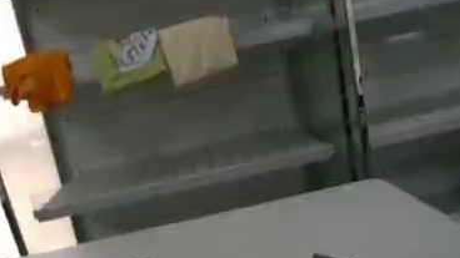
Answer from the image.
More than 8 cm wide: is that true of the cloth at [39, 76]?

yes

distance from camera to the cloth at [39, 76], in centimeters?

111

